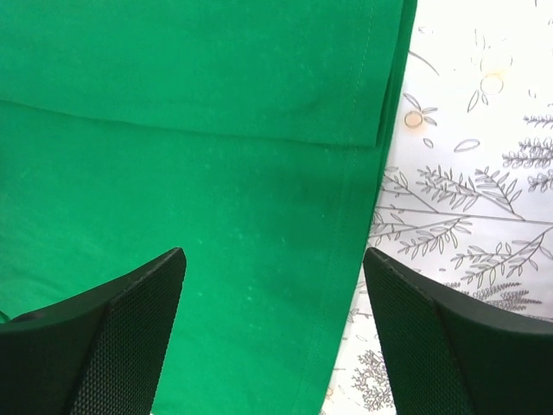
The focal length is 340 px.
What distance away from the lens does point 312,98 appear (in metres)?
0.187

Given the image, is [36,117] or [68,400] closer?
[68,400]

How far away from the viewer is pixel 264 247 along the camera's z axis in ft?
0.756

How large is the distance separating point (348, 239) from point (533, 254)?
0.094m

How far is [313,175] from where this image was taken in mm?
203

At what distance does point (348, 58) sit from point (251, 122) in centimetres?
6.5

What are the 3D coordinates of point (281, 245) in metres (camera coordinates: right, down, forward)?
(0.003, 0.023, 0.225)

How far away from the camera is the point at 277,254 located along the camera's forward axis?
0.748 ft

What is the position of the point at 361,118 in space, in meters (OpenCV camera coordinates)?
(0.044, -0.048, 0.177)

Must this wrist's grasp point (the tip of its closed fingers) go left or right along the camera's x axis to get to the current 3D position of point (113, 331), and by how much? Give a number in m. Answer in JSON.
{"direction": "left", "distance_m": 0.040}

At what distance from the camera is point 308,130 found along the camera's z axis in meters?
0.192

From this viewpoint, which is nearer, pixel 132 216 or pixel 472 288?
pixel 472 288

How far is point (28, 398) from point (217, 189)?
0.178m

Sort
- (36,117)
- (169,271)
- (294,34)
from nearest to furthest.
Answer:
(169,271) < (294,34) < (36,117)

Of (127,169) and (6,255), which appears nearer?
(127,169)

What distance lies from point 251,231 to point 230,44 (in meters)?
0.117

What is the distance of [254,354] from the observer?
26.1 cm

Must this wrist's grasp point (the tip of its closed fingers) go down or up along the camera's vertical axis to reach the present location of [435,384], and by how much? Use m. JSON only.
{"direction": "down", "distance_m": 0.023}

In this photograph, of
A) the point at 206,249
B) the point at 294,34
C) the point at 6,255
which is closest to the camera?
the point at 294,34

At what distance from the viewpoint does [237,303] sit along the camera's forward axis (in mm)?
253

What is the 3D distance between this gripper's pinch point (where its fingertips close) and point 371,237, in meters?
0.078

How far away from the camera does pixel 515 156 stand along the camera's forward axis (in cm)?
16.3

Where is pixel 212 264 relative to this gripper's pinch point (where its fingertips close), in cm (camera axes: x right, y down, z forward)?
(-4.6, 2.0, 10.2)

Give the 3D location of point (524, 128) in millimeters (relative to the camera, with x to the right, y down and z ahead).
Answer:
(117, -39, 159)

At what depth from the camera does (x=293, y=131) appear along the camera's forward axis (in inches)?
7.72

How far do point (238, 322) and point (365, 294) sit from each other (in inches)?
3.98

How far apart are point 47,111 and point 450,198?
30.3 centimetres
